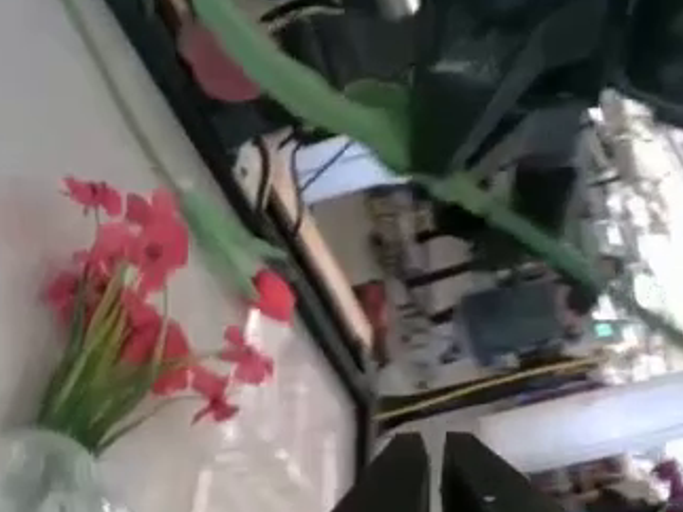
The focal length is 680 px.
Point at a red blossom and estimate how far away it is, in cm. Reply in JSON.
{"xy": [250, 362], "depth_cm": 40.0}
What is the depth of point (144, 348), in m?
0.37
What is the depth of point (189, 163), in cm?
54.5
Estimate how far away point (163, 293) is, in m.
0.47
